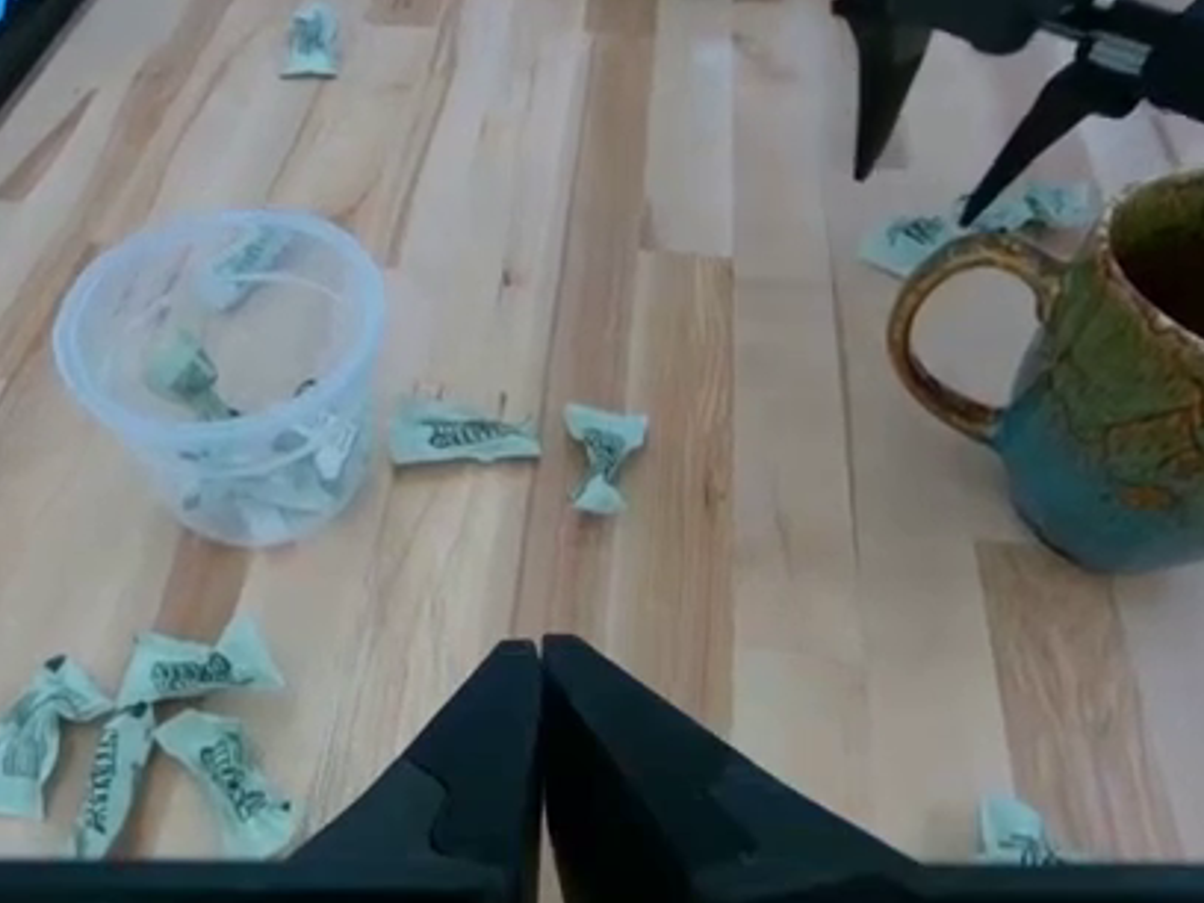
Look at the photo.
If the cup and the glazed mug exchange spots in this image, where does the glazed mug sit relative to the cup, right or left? Left
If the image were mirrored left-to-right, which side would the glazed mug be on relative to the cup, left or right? Left
